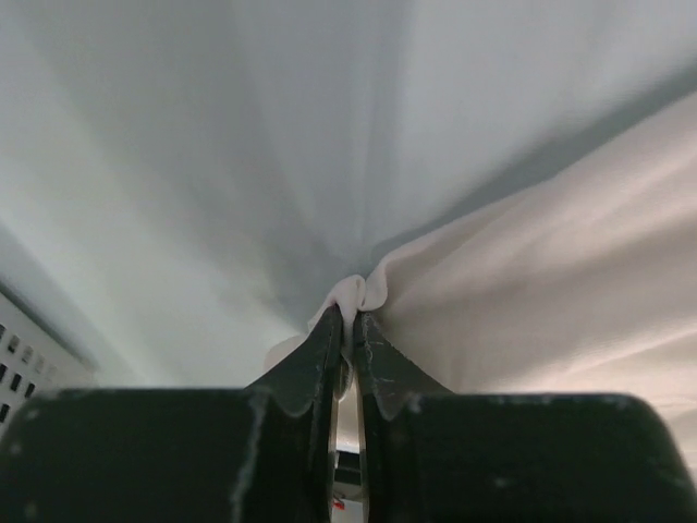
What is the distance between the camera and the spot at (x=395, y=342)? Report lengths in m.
roughly 0.165 metres
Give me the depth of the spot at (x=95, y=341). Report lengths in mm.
roughly 234 millimetres
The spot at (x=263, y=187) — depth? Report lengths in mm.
roughly 123 millimetres
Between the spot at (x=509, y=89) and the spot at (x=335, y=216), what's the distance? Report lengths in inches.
roughly 2.3 inches
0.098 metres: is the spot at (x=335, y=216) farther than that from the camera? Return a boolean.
true
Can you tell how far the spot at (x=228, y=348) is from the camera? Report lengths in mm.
roughly 213 millimetres
